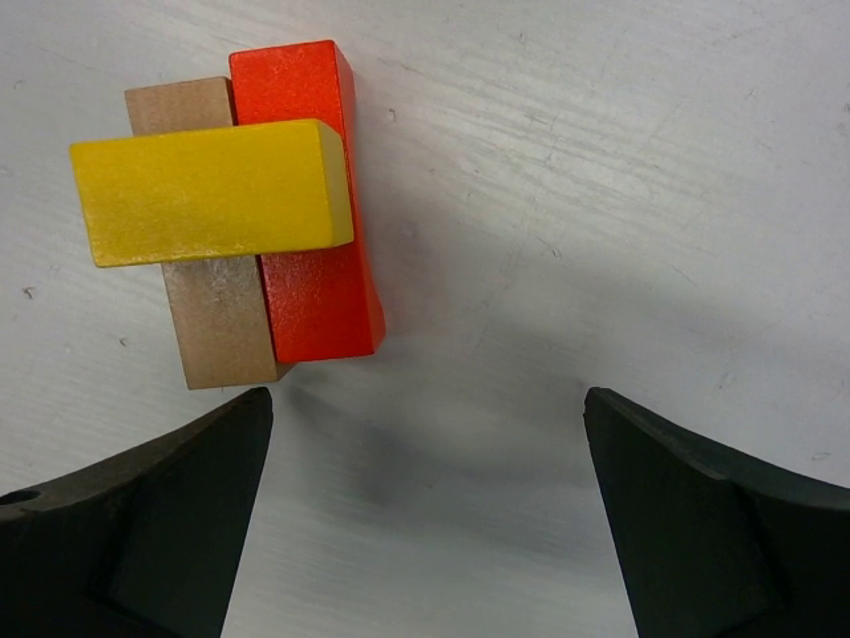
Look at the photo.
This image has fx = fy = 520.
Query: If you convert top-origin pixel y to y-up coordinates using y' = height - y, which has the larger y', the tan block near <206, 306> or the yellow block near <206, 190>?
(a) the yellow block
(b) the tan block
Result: a
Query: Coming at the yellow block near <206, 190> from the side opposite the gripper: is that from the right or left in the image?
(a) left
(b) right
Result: a
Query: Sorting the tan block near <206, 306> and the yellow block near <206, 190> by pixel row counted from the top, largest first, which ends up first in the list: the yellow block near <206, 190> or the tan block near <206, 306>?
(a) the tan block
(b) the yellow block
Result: a
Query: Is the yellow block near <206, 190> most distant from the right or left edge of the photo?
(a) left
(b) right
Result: b
